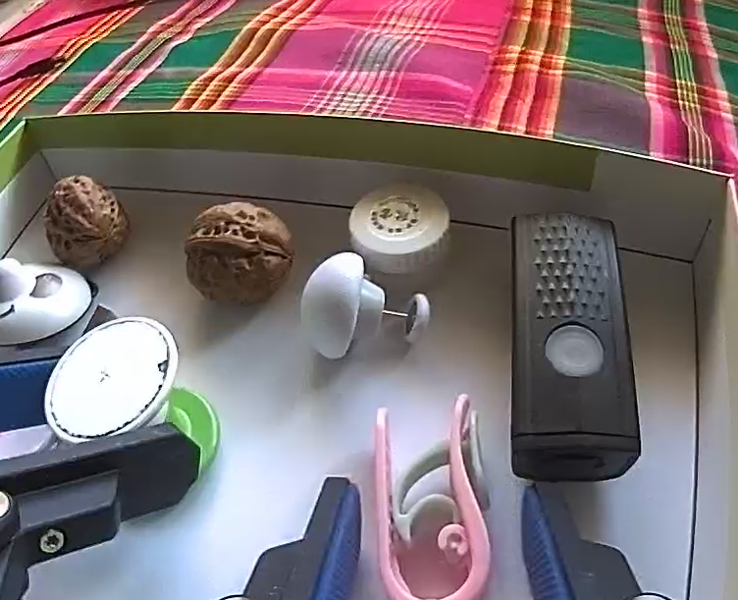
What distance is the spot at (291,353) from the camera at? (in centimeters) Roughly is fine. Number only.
16
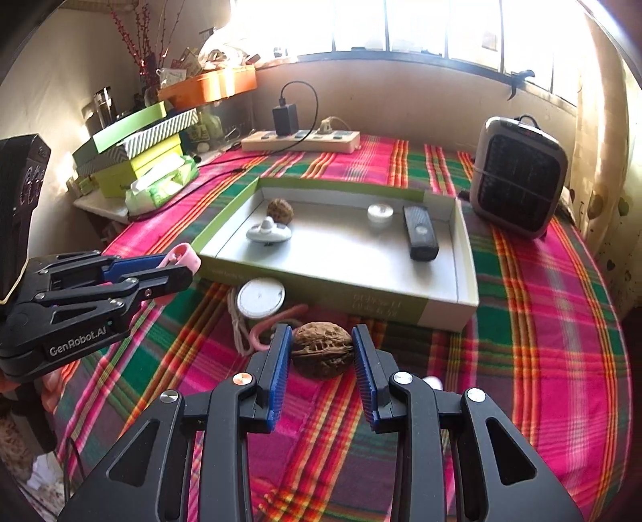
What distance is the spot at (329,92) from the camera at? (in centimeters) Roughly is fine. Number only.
52
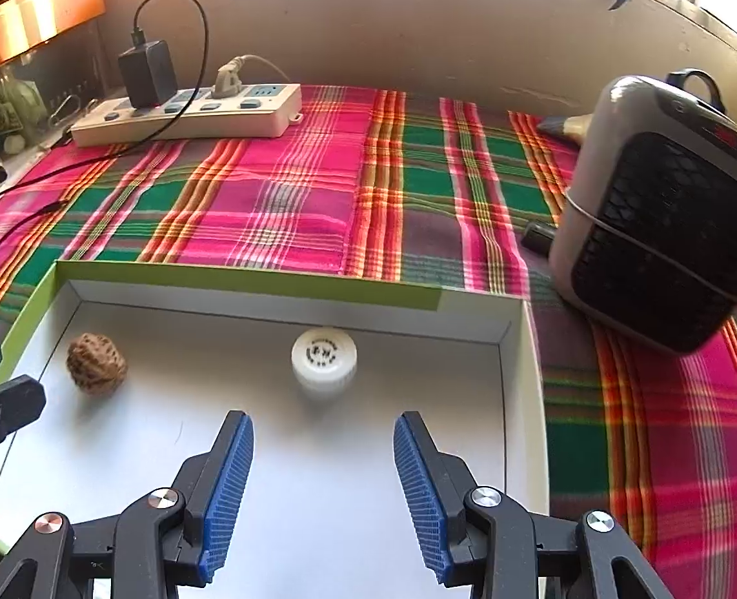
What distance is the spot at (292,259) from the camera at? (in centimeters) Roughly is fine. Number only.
22
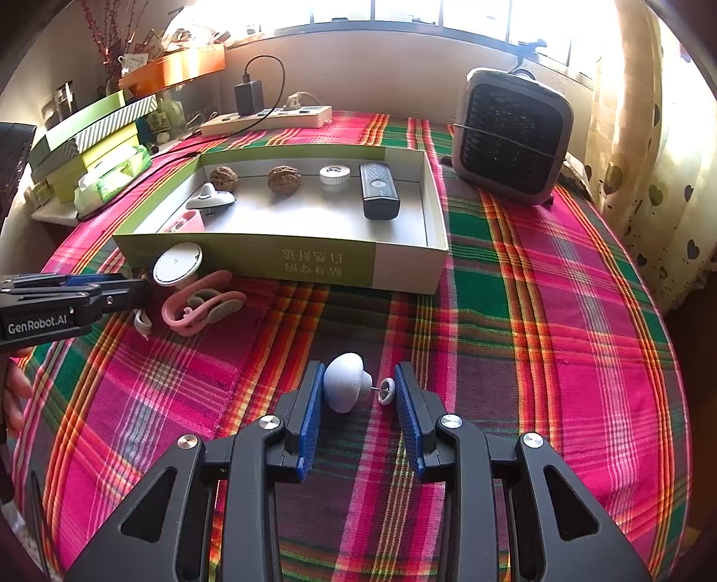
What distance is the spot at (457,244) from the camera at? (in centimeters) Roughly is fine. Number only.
19
